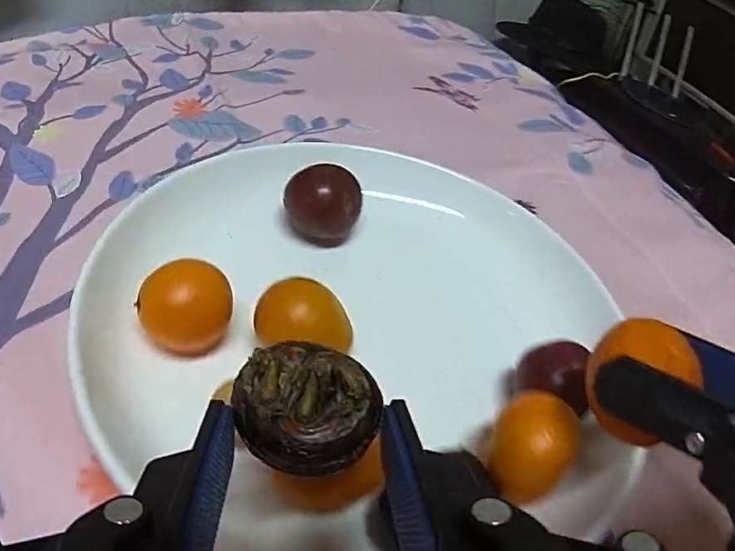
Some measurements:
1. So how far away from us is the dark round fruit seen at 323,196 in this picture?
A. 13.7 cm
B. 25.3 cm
B
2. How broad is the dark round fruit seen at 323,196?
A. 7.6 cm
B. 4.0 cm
B
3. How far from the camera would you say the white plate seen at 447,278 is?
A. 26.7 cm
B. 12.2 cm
A
